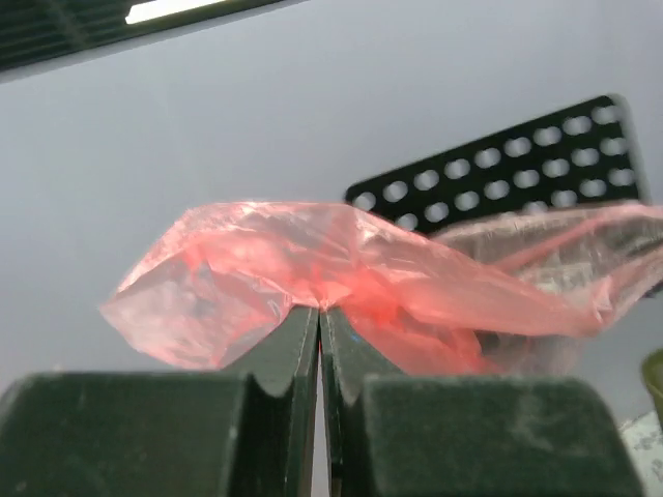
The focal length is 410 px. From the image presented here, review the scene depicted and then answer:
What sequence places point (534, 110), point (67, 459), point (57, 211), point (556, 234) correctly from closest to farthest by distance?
point (67, 459)
point (556, 234)
point (57, 211)
point (534, 110)

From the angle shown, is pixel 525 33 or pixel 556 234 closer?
pixel 556 234

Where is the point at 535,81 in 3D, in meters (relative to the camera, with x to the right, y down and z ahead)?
(0.339, -0.274, 0.643)

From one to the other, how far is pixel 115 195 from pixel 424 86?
476mm

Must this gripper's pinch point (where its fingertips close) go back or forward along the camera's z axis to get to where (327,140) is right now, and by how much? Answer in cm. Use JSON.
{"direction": "forward", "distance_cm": 46.2}

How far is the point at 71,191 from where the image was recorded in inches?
21.34

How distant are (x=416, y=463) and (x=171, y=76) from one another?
630mm

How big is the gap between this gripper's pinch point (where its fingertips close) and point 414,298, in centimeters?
3.7

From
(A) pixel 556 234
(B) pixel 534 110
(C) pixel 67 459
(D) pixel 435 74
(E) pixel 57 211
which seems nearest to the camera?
(C) pixel 67 459

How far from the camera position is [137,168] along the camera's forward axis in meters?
0.56

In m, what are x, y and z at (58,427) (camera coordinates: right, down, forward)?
(-0.020, 0.013, 0.031)

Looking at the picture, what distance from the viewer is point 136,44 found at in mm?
547

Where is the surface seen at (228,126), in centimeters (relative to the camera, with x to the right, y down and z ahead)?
(-13.6, -18.0, 58.2)

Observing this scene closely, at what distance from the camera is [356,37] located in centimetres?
59.6

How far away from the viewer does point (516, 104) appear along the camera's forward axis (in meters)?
0.65

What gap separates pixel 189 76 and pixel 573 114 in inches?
19.82

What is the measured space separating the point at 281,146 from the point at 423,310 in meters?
0.49

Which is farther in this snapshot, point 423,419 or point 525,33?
point 525,33

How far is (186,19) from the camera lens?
55.3 cm

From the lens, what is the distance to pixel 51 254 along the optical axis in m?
0.54

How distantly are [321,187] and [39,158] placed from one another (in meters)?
0.38

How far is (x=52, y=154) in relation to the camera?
534mm

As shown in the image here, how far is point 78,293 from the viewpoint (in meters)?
0.55

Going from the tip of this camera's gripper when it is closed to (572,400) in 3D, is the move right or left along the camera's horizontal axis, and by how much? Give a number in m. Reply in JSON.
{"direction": "right", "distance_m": 0.022}

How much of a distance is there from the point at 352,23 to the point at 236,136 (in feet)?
0.78

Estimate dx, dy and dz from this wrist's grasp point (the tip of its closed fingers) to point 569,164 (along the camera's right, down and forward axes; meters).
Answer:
(0.300, -0.125, 0.339)

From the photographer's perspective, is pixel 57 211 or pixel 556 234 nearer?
pixel 556 234
